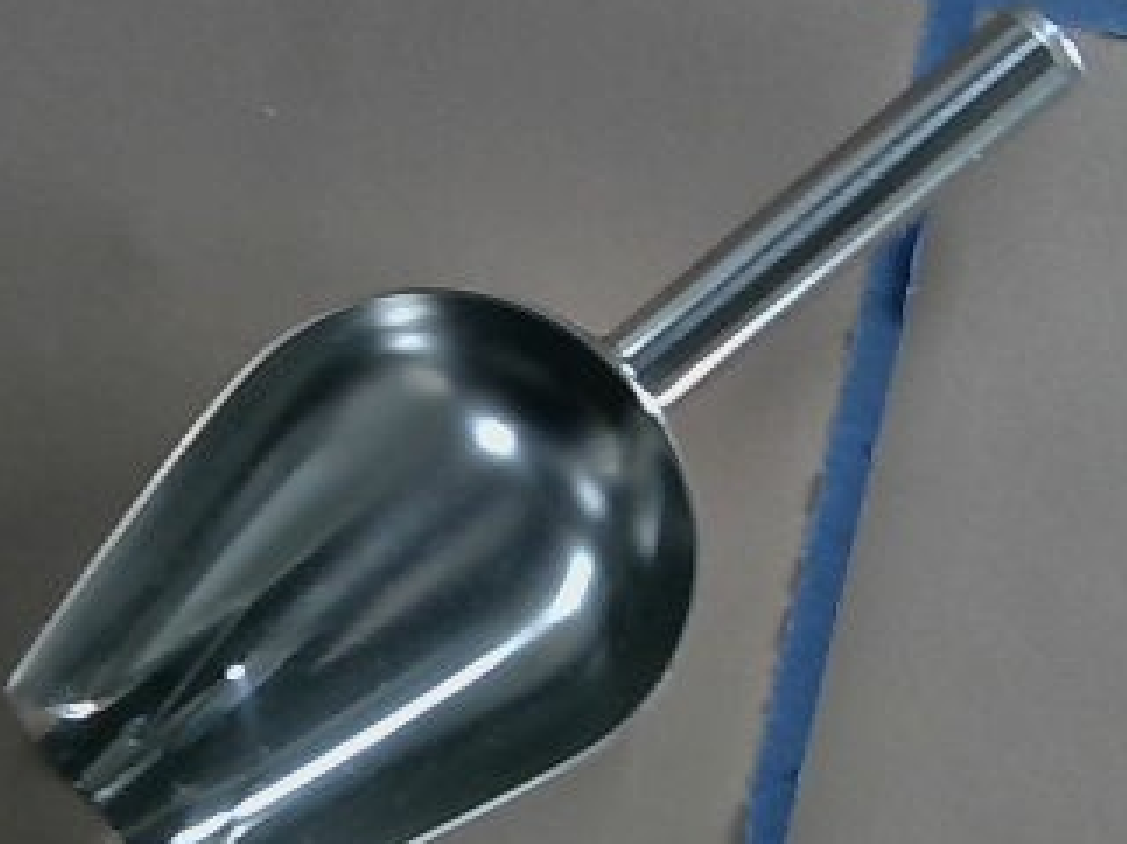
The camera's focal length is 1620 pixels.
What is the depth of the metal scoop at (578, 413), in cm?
31.1
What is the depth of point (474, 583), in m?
0.314
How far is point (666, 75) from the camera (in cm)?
33.5
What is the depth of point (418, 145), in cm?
33.7
